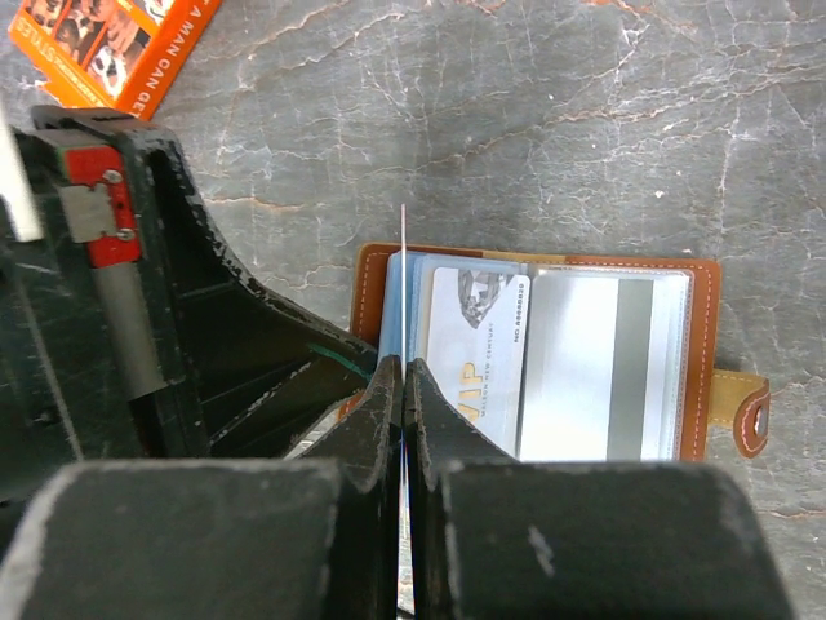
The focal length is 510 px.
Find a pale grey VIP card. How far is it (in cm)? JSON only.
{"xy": [607, 328], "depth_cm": 20.2}
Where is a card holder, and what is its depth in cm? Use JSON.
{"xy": [727, 399], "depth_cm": 18.6}
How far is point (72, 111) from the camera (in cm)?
11.0
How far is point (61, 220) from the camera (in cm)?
8.3
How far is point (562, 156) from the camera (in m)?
0.221
